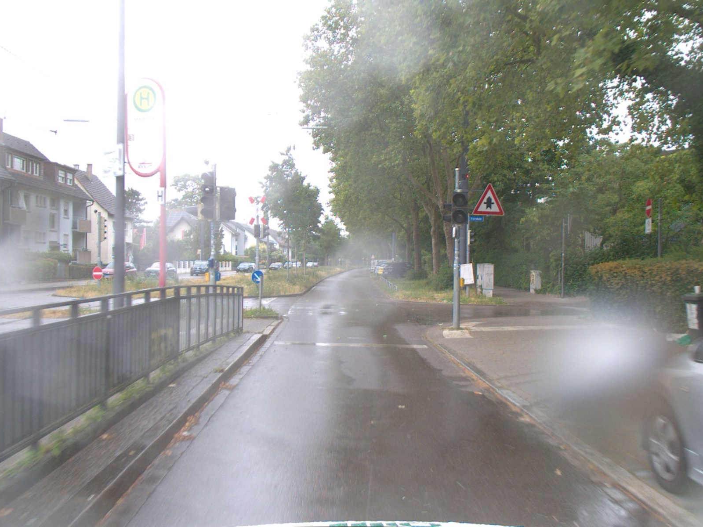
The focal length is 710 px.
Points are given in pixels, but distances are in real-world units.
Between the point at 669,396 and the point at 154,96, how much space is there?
669cm

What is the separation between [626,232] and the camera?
30.6 metres

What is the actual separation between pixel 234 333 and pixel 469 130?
347 inches

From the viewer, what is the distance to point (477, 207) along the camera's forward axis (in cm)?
1716

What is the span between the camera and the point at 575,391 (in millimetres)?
8489

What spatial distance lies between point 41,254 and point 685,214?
41.4 meters

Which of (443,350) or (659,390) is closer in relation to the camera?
(659,390)

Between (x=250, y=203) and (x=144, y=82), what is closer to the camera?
(x=144, y=82)

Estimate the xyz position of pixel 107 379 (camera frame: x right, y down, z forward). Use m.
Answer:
(-2.10, 0.95, 6.08)

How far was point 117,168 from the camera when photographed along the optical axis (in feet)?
23.1

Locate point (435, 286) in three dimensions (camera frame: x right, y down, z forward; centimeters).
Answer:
(444, 115, 3764)

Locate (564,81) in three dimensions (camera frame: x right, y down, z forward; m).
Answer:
(2.73, -2.22, 9.08)

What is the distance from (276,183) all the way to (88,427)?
3236cm

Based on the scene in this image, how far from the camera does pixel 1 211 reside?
5065 cm

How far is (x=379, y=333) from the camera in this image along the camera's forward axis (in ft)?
51.7

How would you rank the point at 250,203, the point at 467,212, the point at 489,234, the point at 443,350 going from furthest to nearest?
the point at 489,234, the point at 250,203, the point at 467,212, the point at 443,350

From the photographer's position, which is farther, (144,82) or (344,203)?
(344,203)

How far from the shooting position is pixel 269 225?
31725mm

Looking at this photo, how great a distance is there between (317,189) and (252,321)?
20318mm

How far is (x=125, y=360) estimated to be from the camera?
6597 mm

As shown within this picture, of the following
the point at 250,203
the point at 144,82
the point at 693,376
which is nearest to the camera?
the point at 693,376

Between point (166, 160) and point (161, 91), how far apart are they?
822 mm

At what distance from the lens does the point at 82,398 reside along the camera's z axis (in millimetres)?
5451
